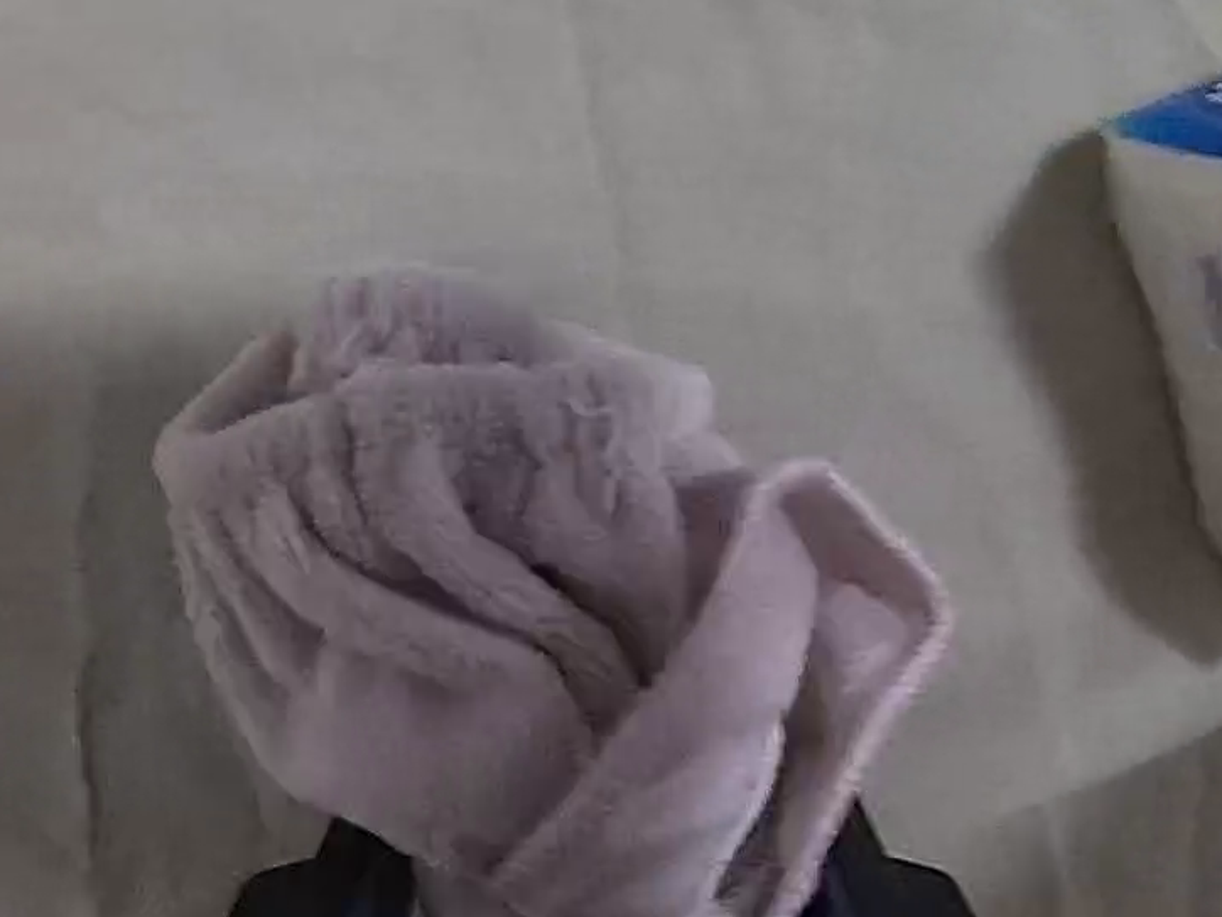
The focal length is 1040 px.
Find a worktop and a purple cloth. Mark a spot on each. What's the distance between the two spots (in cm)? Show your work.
Worktop: pixel (282, 70), depth ≈ 10.6 cm
Purple cloth: pixel (569, 694), depth ≈ 9.2 cm
Difference across the image ≈ 7.4 cm
Depth difference = 10.6 − 9.2 = 1.4 cm
Straight-line distance = √(difference across the image² + depth difference²) = √(7.4² + 1.4²) = 7.5 cm
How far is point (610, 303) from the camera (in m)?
0.116
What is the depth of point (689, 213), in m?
0.117
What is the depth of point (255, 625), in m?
0.092
